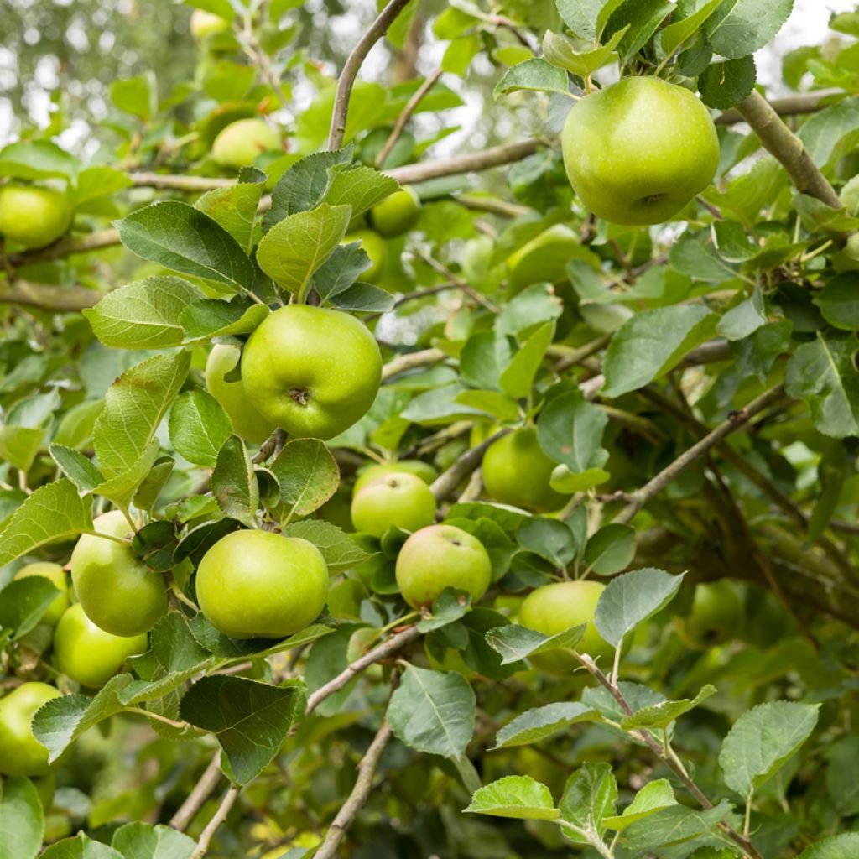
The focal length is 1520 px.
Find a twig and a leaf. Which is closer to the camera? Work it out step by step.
Twig: at (406, 116), depth ≈ 133.7 cm
Leaf: at (186, 243), depth ≈ 79.9 cm
Compare the depths: 79.9 < 133.7
Closer to the camera: leaf
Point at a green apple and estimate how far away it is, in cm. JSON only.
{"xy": [640, 150], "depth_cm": 77.9}
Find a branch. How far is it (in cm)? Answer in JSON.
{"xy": [787, 148], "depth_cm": 90.1}
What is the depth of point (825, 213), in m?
0.94
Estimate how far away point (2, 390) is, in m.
1.34
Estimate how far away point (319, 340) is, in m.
0.77
